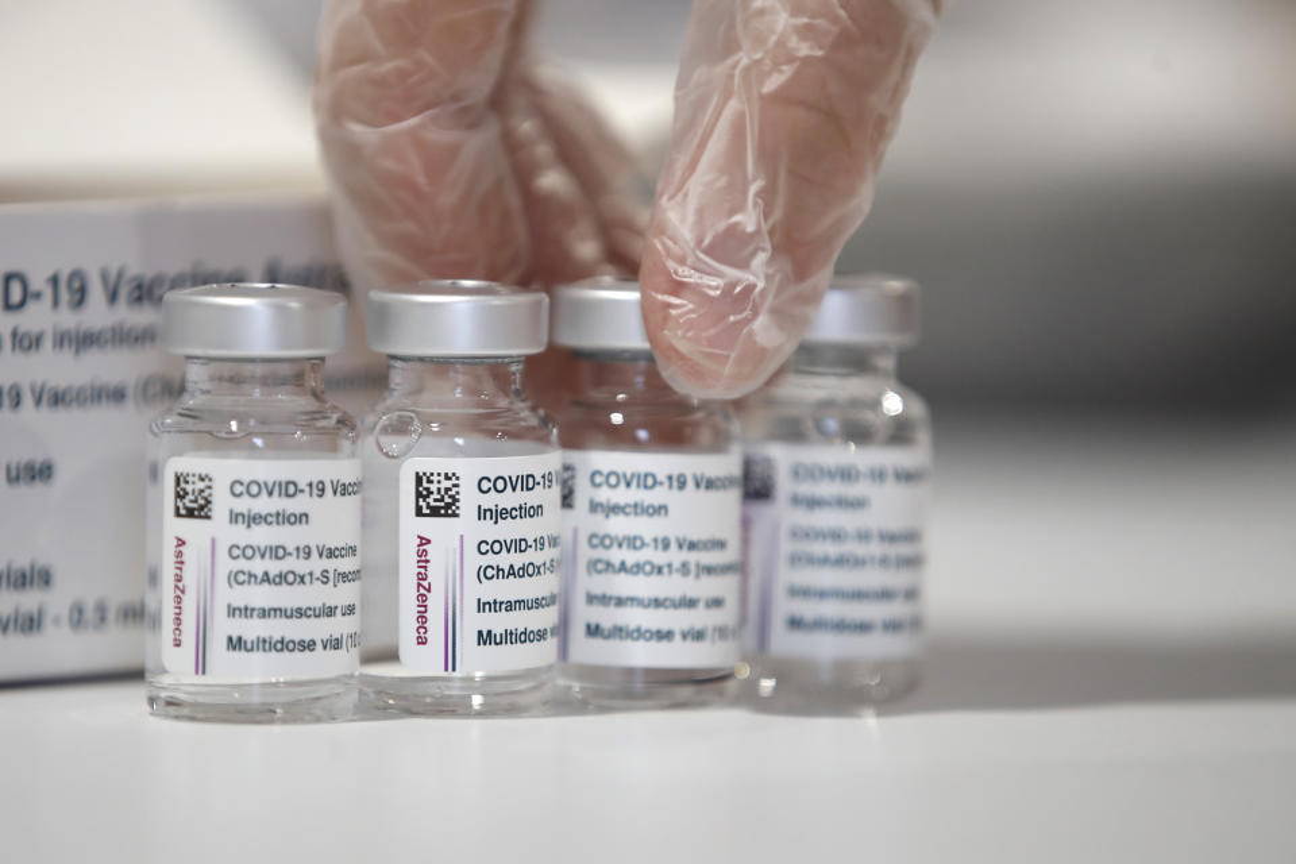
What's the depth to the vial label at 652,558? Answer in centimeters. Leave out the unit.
27.1
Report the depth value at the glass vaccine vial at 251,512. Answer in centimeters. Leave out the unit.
25.6
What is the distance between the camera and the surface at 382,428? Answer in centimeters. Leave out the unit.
26.7
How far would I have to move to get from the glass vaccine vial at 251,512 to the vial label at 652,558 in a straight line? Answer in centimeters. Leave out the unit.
4.5
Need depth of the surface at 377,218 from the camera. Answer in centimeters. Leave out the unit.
28.4
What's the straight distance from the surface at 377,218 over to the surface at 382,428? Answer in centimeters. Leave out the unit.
3.0
